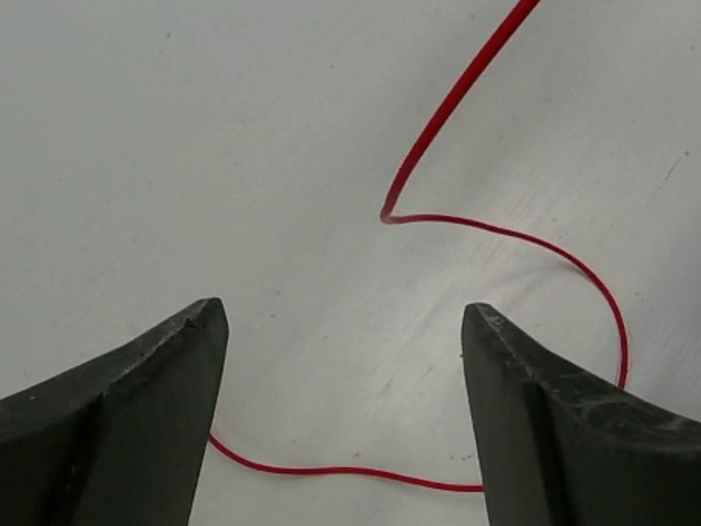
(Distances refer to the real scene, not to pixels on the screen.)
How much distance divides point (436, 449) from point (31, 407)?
0.254 m

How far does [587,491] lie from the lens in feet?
0.222

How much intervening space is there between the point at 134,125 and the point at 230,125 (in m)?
0.068

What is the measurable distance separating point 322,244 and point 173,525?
24.8cm

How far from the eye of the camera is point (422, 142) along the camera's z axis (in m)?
0.365

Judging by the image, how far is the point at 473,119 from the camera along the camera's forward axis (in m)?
0.367

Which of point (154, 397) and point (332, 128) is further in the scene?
point (332, 128)

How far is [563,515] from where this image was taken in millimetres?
76

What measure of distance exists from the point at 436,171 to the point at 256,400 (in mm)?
167

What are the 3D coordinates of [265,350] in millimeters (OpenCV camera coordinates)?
(-47, 49, 342)

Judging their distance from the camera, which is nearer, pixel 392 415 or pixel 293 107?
pixel 392 415

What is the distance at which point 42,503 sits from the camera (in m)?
0.070

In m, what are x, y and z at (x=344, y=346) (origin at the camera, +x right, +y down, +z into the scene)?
(-0.003, 0.046, 0.336)

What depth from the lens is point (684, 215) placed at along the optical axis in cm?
32.6

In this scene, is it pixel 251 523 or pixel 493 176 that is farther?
pixel 493 176

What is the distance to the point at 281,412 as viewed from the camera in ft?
1.081

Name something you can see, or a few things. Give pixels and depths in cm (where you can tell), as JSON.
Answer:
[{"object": "counter", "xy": [113, 73], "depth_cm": 42.5}, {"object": "cord", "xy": [506, 34]}]

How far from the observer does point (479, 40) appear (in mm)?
384
